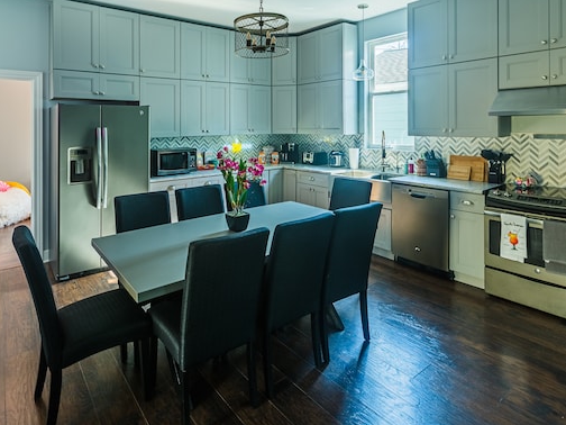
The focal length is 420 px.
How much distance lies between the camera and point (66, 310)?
2201 mm

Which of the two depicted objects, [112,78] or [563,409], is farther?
[112,78]

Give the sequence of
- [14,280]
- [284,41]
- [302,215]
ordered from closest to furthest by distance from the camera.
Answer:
[302,215]
[14,280]
[284,41]

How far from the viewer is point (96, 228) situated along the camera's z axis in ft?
13.8

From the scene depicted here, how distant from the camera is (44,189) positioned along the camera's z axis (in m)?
4.38

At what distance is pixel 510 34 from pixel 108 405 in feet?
13.8

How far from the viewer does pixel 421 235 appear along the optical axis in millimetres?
4288

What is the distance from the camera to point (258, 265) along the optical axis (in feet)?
6.76

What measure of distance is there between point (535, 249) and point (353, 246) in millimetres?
1685

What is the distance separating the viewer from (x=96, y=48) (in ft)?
14.4

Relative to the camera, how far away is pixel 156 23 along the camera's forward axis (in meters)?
4.80

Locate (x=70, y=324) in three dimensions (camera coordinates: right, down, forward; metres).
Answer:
(-1.08, 0.57, 2.05)

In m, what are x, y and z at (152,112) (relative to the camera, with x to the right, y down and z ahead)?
(-1.55, -1.18, 4.88)

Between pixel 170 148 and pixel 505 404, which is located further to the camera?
pixel 170 148

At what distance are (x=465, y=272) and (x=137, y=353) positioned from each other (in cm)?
303

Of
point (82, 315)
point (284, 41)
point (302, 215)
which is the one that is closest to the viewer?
point (82, 315)

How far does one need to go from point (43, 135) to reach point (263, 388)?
3.63 metres

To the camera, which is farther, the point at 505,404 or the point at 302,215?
the point at 302,215

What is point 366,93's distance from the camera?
5.49 metres

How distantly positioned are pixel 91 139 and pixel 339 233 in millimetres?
2790

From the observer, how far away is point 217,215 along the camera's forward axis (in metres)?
3.28

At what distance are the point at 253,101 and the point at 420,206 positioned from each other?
286 centimetres

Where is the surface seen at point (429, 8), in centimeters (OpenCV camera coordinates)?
(147, -206, 434)
